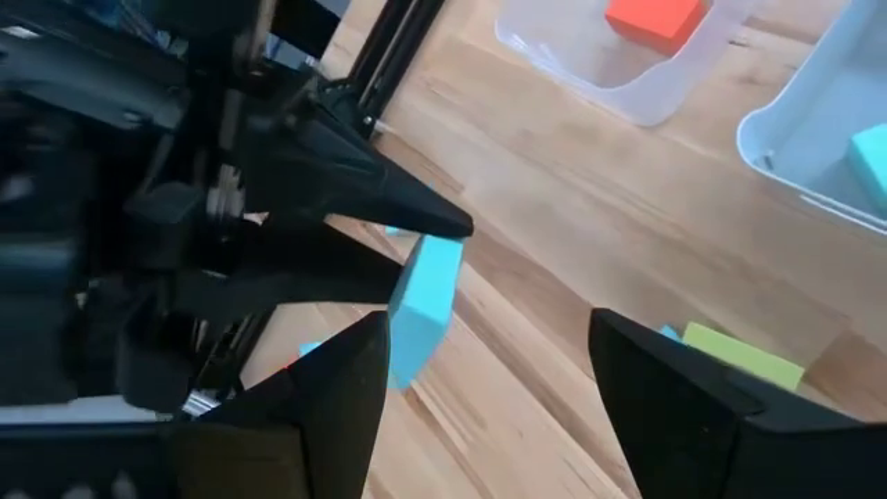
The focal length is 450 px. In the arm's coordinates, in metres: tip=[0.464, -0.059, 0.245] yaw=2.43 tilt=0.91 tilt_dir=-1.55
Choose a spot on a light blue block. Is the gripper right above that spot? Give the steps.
Light blue block: pixel (420, 307)
Where the gripper would land: (715, 356)
Gap right in the picture: about -0.023 m
Gap up in the picture: about 0.007 m
Picture right, in the arm's axes = (cos(yaw), sin(yaw)) = (cos(2.43), sin(2.43)) = (-0.757, 0.653)
Picture up, in the arm's axes = (-sin(yaw), cos(yaw)) = (-0.653, -0.757)
Move = gap right * picture right + gap up * picture up = -0.023 * (-0.757, 0.653) + 0.007 * (-0.653, -0.757) = (0.013, -0.020) m
Goal = tip + move = (0.464, -0.059) + (0.013, -0.020) = (0.477, -0.079) m
Distance to move = sqrt(0.013^2 + (-0.020)^2) = 0.024 m
Lined up (within 0.02 m)? 0.024 >= 0.02, so no
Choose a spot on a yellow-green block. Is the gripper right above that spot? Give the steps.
Yellow-green block: pixel (771, 368)
Where the gripper would land: (715, 356)
Gap right in the picture: about 0.031 m
Gap up in the picture: about -0.008 m
Picture right, in the arm's axes = (cos(yaw), sin(yaw)) = (cos(2.43), sin(2.43)) = (-0.757, 0.653)
Picture up, in the arm's axes = (-sin(yaw), cos(yaw)) = (-0.653, -0.757)
Move = gap right * picture right + gap up * picture up = 0.031 * (-0.757, 0.653) + (-0.008) * (-0.653, -0.757) = (-0.018, 0.026) m
Goal = tip + move = (0.464, -0.059) + (-0.018, 0.026) = (0.446, -0.033) m
Distance to move = sqrt((-0.018)^2 + 0.026^2) = 0.032 m
Lined up (within 0.02 m)? 0.032 >= 0.02, so no
